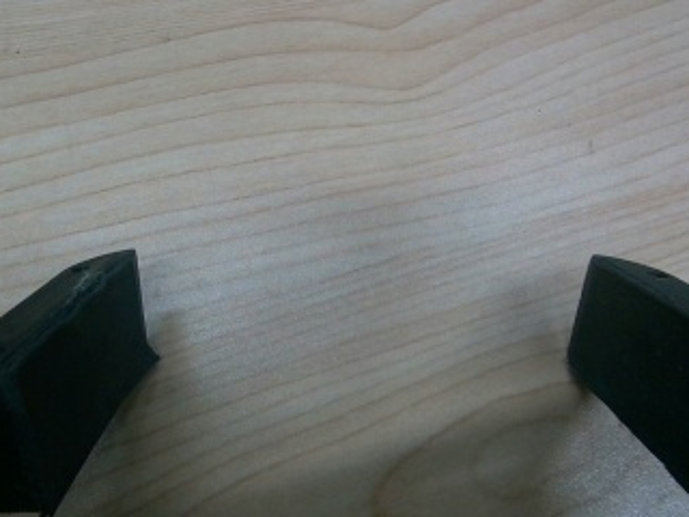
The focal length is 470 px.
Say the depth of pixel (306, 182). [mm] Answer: Its depth is about 117 millimeters.
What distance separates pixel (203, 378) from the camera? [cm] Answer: Roughly 9.5 centimeters from the viewpoint.
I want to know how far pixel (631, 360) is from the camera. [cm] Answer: Approximately 7.4 centimeters.
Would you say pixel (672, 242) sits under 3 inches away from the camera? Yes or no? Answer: no
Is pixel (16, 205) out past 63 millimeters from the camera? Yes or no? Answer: yes
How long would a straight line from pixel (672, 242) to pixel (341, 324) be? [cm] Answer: It comes to 8.2 centimeters.
